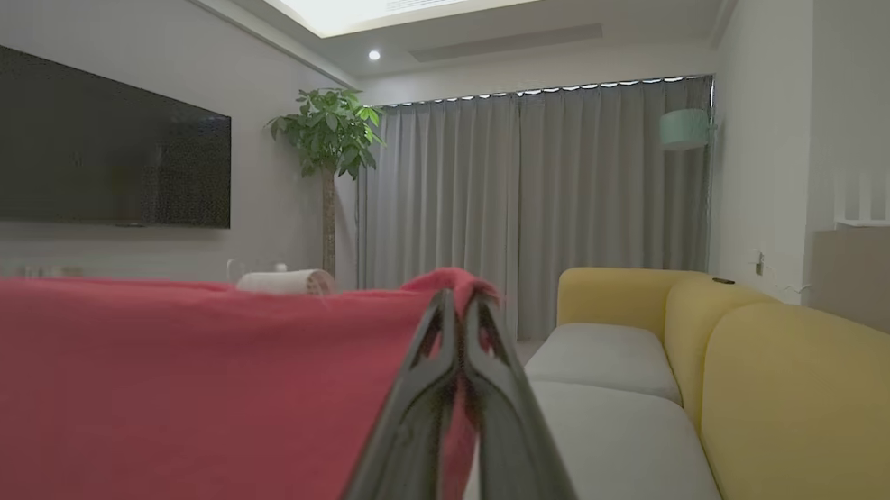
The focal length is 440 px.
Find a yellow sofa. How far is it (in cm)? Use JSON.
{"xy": [827, 401], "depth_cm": 57.3}
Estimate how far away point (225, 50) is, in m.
2.867
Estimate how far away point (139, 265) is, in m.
2.354
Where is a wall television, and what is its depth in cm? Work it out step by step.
Position in the image: (105, 140)
Endpoints: (102, 224), (109, 79)
Size in pixels = √((109 − 102)² + (224 − 79)²) = 145 px
Physical size ≈ 72.3 cm
Distance from the camera = focal length × physical size ÷ size in pixels = 440 × 72.3 ÷ 145 = 219.4 cm
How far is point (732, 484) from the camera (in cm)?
88.5
